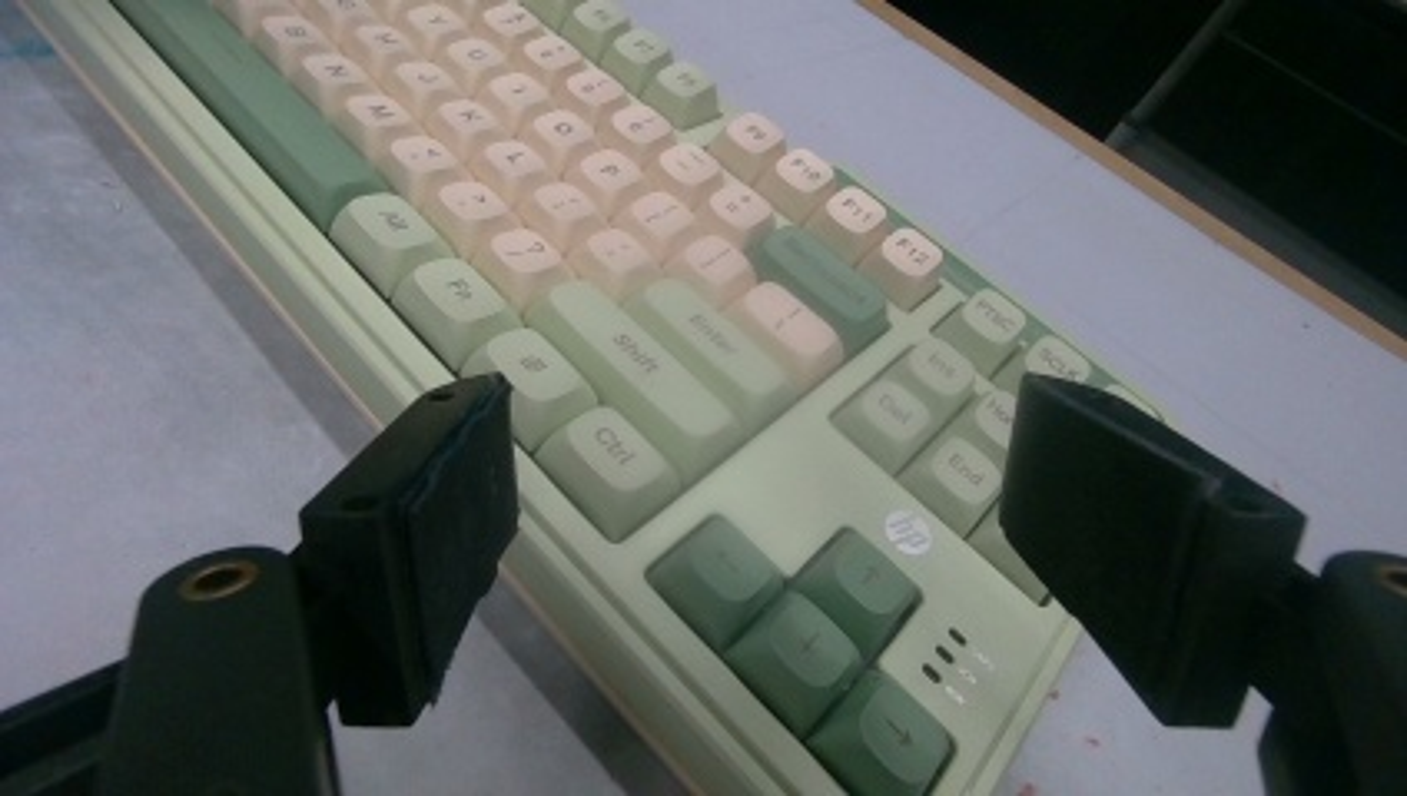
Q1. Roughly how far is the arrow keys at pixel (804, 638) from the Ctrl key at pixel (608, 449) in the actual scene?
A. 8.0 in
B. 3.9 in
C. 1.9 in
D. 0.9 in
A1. C

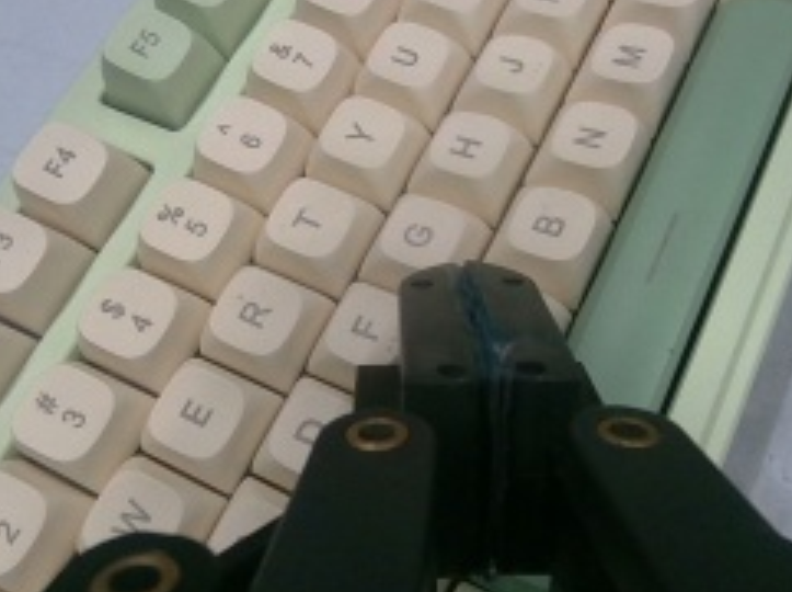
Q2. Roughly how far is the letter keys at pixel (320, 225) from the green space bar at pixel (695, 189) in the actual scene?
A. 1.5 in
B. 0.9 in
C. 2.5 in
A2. C

